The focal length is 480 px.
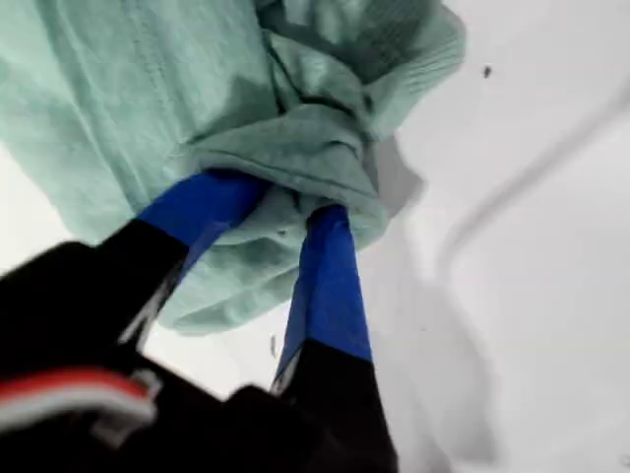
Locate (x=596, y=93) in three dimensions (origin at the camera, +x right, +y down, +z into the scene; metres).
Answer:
(0.076, -0.039, 0.131)

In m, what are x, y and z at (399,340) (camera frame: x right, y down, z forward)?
(0.035, 0.042, 0.196)

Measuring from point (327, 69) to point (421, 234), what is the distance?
0.067 meters

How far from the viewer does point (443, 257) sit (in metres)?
0.171

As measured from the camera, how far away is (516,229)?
6.19 inches

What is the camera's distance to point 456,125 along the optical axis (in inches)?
5.77

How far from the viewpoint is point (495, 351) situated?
18.3 cm

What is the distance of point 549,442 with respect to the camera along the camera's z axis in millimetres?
196

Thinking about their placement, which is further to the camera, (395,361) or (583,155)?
(395,361)

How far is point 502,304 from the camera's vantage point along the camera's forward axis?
0.173 m

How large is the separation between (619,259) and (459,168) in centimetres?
5.7

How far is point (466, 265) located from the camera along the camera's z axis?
0.556 feet

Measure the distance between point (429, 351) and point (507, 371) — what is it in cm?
2.9

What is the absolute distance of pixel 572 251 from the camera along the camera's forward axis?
0.155 m

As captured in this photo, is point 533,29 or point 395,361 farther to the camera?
point 395,361

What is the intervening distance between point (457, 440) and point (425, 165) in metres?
0.130

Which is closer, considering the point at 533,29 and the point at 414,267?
the point at 533,29

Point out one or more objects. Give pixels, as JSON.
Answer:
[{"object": "tshirt", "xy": [198, 89]}]
